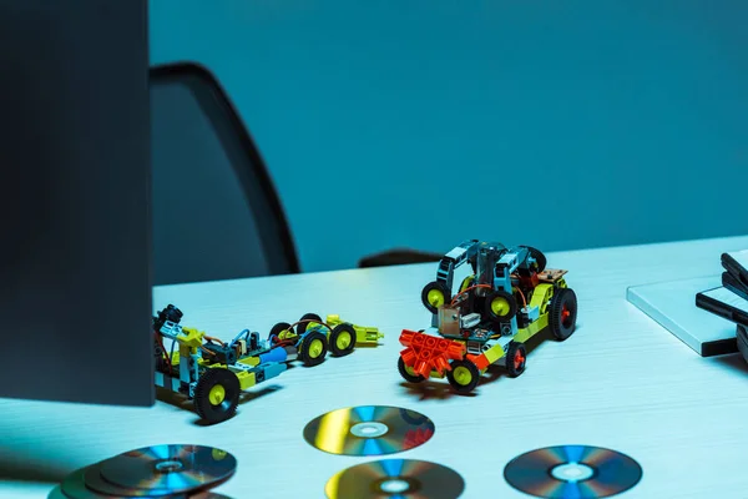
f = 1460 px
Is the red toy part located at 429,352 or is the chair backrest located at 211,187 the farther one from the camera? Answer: the chair backrest
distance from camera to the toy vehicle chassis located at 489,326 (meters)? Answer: around 1.540m
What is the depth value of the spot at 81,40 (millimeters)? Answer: around 1165mm
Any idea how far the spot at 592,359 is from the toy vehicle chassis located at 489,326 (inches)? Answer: around 4.5in
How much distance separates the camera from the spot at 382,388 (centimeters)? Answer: around 149.1cm
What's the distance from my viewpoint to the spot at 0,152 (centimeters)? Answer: around 119.7cm
